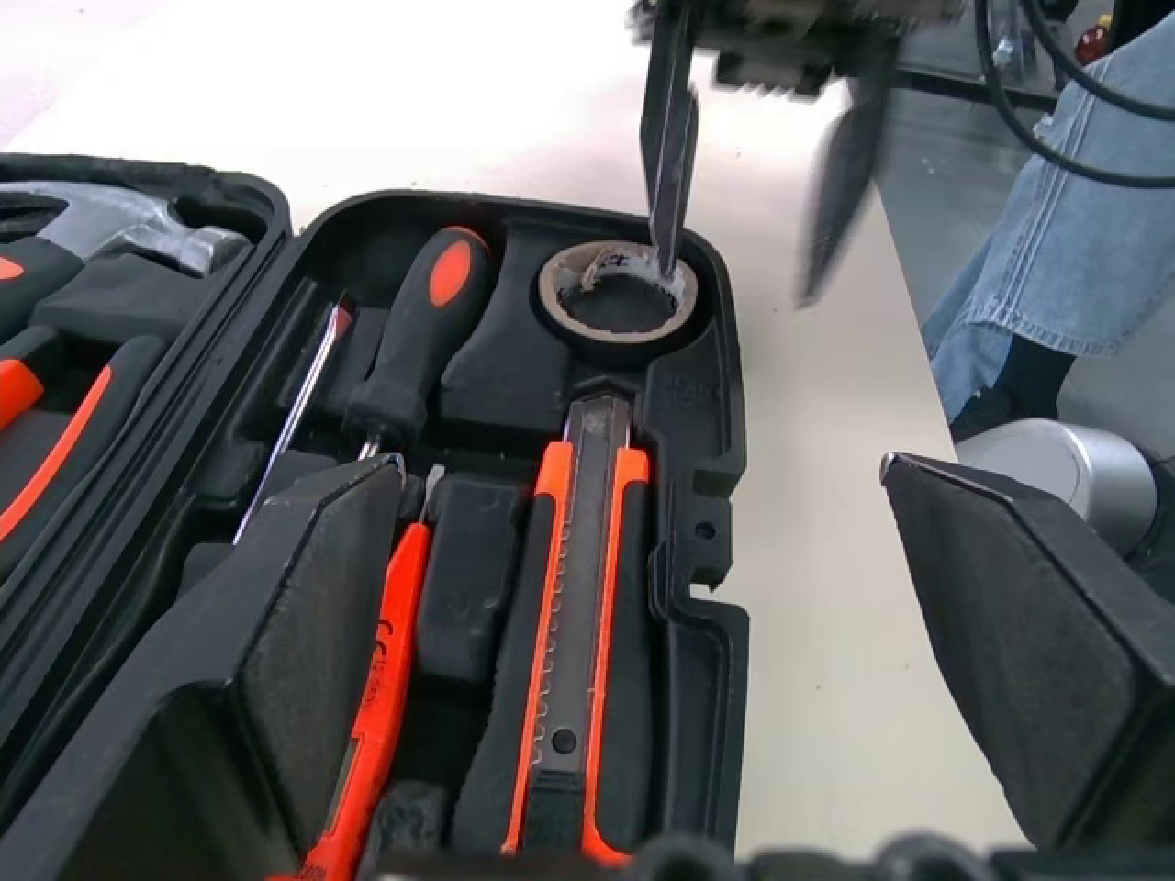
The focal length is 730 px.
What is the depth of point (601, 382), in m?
0.210
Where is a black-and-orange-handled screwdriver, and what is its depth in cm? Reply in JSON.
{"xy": [437, 303], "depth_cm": 21.8}
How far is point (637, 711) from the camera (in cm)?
15.4
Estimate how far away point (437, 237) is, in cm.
24.1
